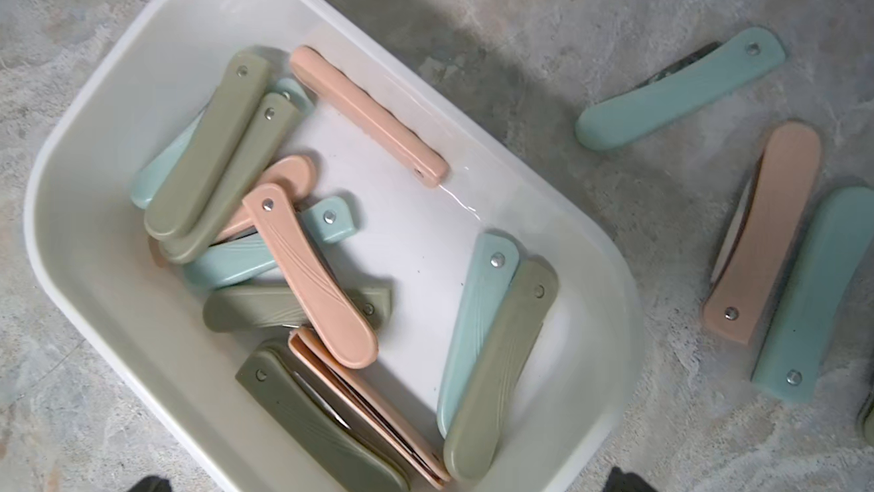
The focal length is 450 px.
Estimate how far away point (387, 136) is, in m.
0.224
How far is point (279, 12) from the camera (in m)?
0.207
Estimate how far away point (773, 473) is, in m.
0.209
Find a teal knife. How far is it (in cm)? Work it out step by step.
Location: (848, 217)
Opposite edges: (776, 397), (860, 186)
Size in pixels = √((860 − 776)² + (397 − 186)²) = 227 px
Physical size ≈ 9.8 cm
Distance = focal length × physical size ÷ size in pixels = 450 × 9.8 ÷ 227 = 19.4 cm
